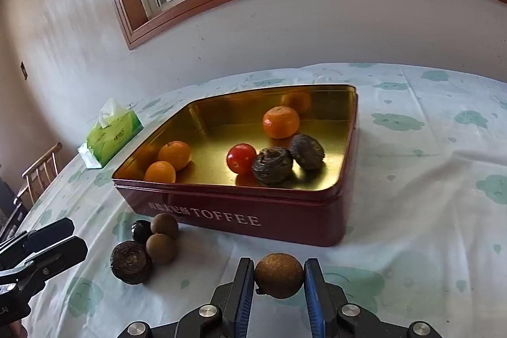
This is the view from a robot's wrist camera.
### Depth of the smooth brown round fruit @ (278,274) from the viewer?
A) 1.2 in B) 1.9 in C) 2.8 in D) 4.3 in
D

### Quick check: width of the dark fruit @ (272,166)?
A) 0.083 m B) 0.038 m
B

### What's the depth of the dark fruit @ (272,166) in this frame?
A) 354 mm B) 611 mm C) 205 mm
C

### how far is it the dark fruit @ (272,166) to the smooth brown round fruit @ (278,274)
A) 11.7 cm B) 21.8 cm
A

